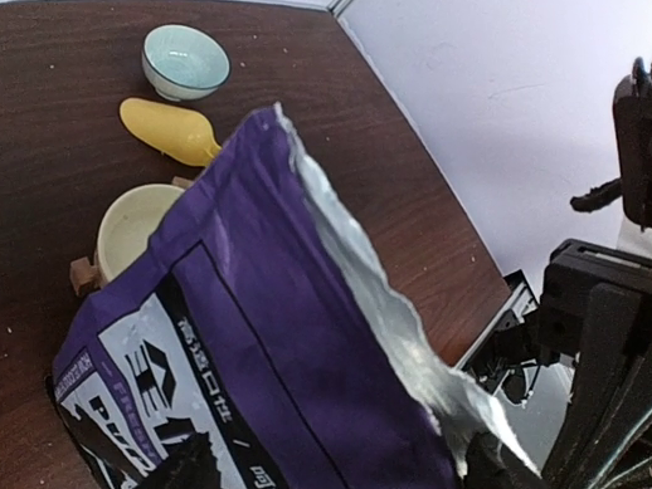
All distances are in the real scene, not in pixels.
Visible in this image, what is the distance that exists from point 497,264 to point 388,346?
811mm

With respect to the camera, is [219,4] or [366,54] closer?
[219,4]

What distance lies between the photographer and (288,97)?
0.617 meters

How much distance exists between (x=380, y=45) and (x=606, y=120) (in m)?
0.492

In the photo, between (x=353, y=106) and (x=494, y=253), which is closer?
(x=353, y=106)

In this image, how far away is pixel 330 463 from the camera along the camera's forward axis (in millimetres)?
114

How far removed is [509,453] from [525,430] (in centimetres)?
66.4

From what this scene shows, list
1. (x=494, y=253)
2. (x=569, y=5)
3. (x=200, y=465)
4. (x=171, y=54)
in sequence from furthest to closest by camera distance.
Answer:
(x=494, y=253), (x=569, y=5), (x=171, y=54), (x=200, y=465)

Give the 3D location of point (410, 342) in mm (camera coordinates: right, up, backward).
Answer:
(20, -24, -99)

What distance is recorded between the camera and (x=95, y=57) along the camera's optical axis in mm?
438

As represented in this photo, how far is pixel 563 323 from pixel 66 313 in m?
0.364

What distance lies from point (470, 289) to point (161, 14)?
658 millimetres

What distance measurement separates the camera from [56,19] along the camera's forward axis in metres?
0.419

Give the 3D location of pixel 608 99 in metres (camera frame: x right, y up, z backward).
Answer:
(0.487, 0.249, -0.591)

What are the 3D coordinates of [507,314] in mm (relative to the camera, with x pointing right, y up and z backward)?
(329, -129, -715)

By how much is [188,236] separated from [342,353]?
72 mm

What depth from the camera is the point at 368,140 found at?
0.689 meters

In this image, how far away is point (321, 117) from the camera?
2.106 ft

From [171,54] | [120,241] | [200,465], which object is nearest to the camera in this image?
[200,465]

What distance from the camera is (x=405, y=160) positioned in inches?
28.70

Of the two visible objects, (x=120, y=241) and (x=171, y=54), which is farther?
(x=171, y=54)

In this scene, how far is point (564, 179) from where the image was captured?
69.1 centimetres

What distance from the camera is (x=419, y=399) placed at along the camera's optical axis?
3.82 inches
